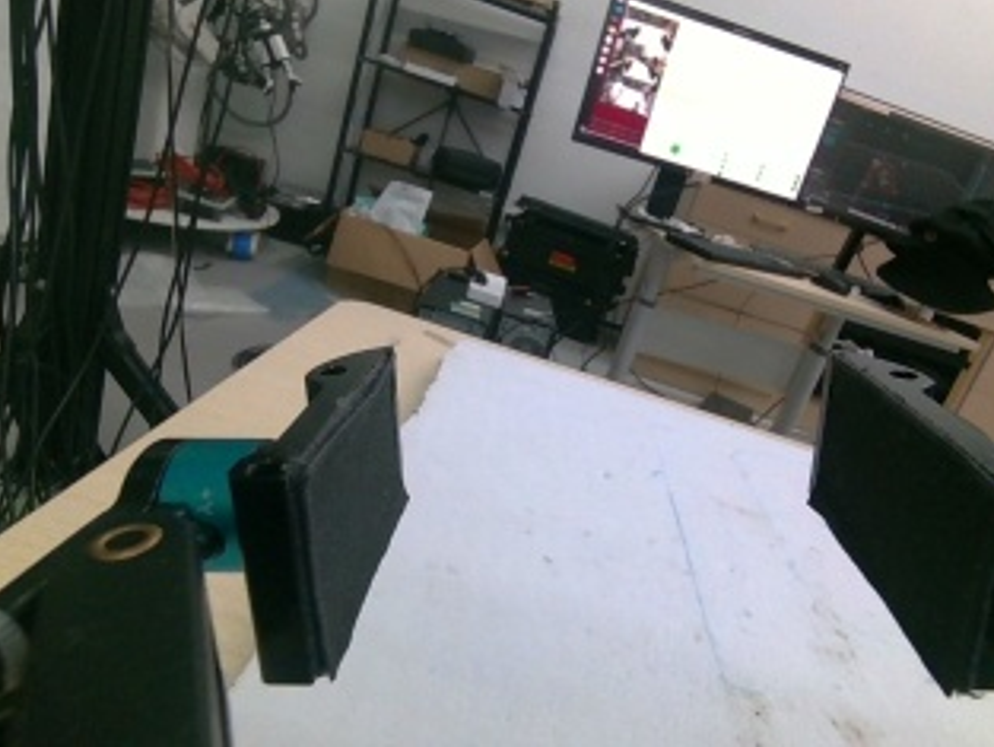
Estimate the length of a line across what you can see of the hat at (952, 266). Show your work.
Real span ≈ 24.0 cm
Edges: (952, 208), (952, 309)
Apparent span = 309 − 208 = 101 px
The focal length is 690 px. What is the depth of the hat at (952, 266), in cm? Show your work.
Distance from the camera = focal length × real span ÷ apparent span = 690 × 24.0 ÷ 101 = 164.0 cm
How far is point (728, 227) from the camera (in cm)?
268.1
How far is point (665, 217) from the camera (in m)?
1.93
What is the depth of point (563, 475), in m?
0.33
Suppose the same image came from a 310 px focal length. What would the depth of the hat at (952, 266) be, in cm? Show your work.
Distance from the camera = focal length × real span ÷ apparent span = 310 × 24.0 ÷ 101 = 73.7 cm
